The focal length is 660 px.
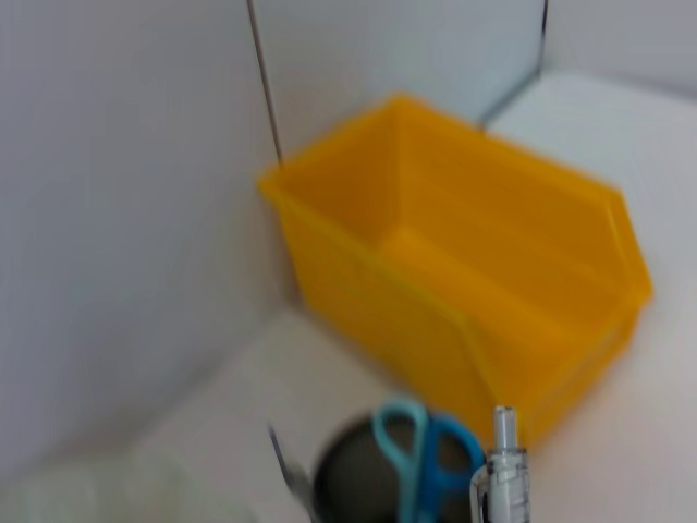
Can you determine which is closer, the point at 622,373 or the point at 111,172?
the point at 111,172

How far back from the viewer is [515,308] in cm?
50.1

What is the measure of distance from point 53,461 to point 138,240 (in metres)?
0.14

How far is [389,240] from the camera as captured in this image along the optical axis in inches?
22.19

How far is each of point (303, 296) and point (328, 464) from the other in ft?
0.69

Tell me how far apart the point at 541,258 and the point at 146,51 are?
286 millimetres

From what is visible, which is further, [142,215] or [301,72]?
[301,72]

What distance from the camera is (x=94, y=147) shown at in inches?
13.35

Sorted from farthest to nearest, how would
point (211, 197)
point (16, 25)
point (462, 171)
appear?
1. point (462, 171)
2. point (211, 197)
3. point (16, 25)

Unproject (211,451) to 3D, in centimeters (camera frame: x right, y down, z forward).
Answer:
(-8.6, 12.6, 44.6)

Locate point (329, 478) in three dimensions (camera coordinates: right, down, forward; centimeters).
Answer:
(-0.5, 10.1, 31.4)

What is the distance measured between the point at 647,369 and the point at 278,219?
0.27 meters

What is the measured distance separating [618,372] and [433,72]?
28.9 cm

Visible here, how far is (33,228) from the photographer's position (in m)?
0.33

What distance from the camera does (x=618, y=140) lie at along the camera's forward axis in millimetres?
648

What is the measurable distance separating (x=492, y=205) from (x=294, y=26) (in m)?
0.18

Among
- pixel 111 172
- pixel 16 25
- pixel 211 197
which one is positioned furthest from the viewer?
pixel 211 197

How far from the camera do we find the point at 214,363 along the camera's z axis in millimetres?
484

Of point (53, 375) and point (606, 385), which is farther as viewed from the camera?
point (606, 385)

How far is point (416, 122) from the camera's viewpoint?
48.9 centimetres

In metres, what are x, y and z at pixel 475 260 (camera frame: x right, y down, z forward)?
(0.105, -0.003, 0.518)

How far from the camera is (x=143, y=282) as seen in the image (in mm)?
398

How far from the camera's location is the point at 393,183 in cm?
53.2
